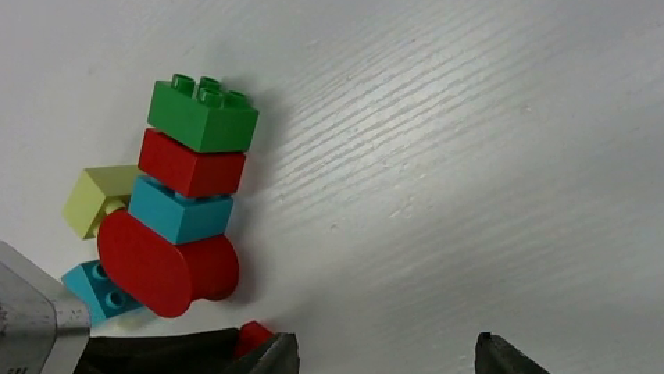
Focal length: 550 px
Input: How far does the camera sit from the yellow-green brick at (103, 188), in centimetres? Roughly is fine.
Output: approx. 26 cm
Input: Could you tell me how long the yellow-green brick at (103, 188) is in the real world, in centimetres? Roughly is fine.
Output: approx. 4 cm
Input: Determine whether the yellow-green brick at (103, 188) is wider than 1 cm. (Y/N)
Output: Y
